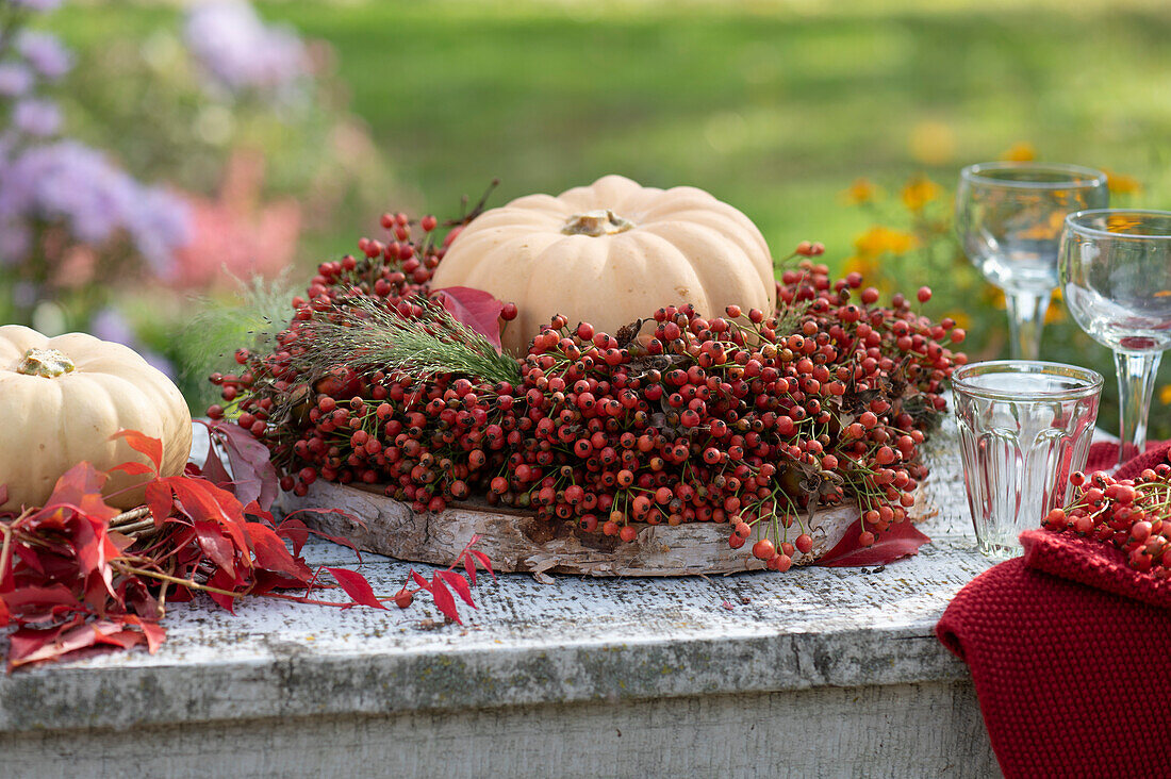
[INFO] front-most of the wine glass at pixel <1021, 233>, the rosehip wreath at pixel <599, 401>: the rosehip wreath
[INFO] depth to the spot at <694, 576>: 89.5 cm
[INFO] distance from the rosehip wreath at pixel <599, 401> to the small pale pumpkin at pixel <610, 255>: 10.9 cm
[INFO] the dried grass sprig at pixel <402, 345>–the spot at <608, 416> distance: 11.5 cm
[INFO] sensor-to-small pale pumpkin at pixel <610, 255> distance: 93.5 cm
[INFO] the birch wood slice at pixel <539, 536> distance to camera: 88.3 cm
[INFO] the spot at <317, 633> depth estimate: 82.5 cm
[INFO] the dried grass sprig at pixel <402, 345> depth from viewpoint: 89.8 cm
